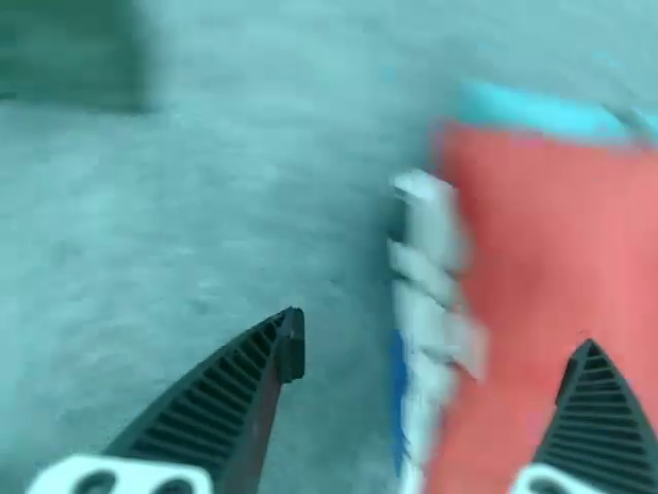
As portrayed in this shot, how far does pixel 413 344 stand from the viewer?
8.28 inches

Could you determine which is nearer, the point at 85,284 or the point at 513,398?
the point at 513,398

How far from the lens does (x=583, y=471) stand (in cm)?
7.8

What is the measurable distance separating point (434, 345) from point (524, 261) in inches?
2.01

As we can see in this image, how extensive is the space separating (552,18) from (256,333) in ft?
0.862

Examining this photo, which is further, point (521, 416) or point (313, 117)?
point (313, 117)

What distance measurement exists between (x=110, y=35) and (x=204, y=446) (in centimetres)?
20.5

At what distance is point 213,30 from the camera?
0.742 feet

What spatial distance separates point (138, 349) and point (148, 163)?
8.8cm

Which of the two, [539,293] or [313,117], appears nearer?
[539,293]

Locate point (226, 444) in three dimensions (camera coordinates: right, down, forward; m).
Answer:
(-0.020, 0.035, 0.084)

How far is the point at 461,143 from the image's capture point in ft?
0.577

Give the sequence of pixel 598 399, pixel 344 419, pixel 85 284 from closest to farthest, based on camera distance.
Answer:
pixel 598 399 < pixel 85 284 < pixel 344 419

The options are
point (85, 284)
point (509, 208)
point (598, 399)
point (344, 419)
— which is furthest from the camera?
point (344, 419)

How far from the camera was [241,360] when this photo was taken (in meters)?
0.107

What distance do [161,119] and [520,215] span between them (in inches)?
6.56

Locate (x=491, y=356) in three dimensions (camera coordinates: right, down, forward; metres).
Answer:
(0.058, 0.042, 0.177)

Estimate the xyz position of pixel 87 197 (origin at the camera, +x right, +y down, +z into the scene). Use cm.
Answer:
(-11.5, -2.3, 21.3)

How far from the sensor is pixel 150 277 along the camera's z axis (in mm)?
220

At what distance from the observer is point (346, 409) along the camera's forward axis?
24.3 cm

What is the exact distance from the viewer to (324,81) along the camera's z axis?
23.8 centimetres

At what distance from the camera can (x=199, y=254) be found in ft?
0.738

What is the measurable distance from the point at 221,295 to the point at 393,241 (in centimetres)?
9.3
